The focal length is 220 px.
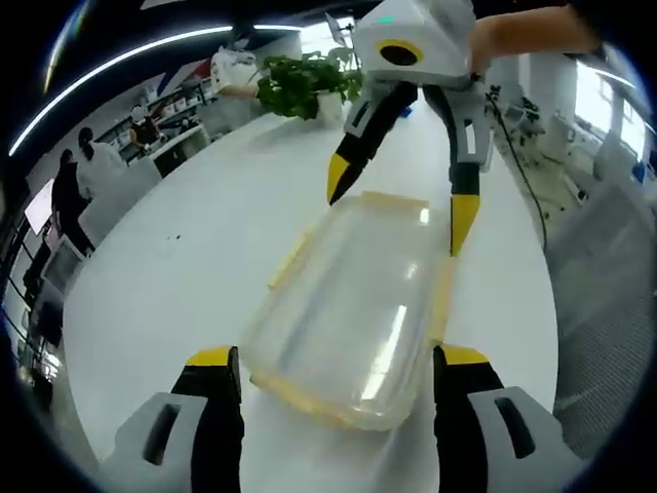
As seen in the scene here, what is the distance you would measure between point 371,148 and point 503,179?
0.333 metres

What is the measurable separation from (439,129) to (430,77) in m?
0.540

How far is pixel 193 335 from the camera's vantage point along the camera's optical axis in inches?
7.75

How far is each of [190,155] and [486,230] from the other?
3439 millimetres

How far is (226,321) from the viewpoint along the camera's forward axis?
0.206 metres

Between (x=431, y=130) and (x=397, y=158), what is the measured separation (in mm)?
245

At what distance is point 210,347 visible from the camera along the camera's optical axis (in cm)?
18.6

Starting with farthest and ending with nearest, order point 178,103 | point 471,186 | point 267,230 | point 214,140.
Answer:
point 178,103 → point 214,140 → point 267,230 → point 471,186

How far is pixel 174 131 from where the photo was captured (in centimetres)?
291.6

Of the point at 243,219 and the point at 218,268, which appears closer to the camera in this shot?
the point at 218,268

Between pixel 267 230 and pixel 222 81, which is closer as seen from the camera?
pixel 267 230

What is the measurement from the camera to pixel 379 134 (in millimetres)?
161

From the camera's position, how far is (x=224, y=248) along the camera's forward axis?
291 mm

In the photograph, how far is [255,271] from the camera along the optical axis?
0.250m

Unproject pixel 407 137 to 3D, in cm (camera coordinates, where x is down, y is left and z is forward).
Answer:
(-28.2, -18.4, 48.4)

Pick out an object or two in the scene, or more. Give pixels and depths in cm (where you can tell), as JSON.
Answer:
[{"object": "clear plastic food container", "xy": [355, 307]}, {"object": "potted green plant", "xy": [303, 82], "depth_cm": 48.0}, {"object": "white table", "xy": [185, 277], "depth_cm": 26.2}]

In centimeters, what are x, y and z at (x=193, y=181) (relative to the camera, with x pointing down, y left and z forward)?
(-20.1, 42.9, 53.8)

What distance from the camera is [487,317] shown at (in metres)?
0.164
